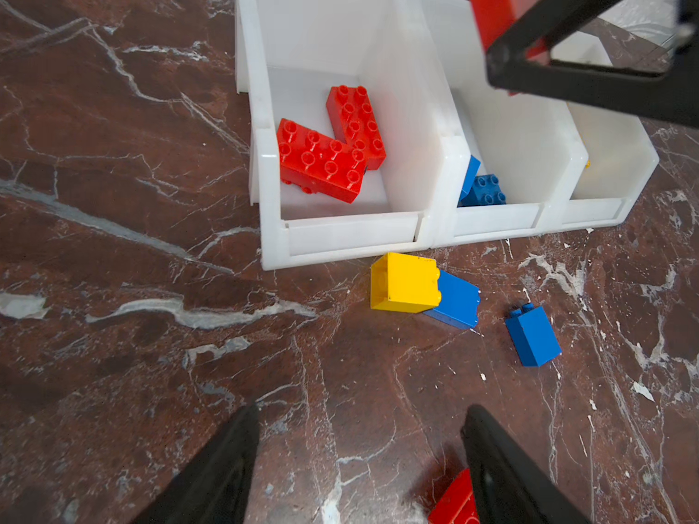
> With x increasing toward the image's left edge, which of the yellow lego near [404, 274] or the blue lego near [530, 328] has the smaller x? Format: JSON
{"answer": "the blue lego"}
> Suppose the picture is drawn on a screen starting at its top row. Which shows up first, the blue brick near [484, 195] or the blue lego near [530, 328]? Format: JSON
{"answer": "the blue brick"}
> Reading this image like a line of English text, which would you reach first, the blue lego near [530, 328] or the yellow lego near [404, 274]? Format: JSON
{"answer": "the yellow lego"}
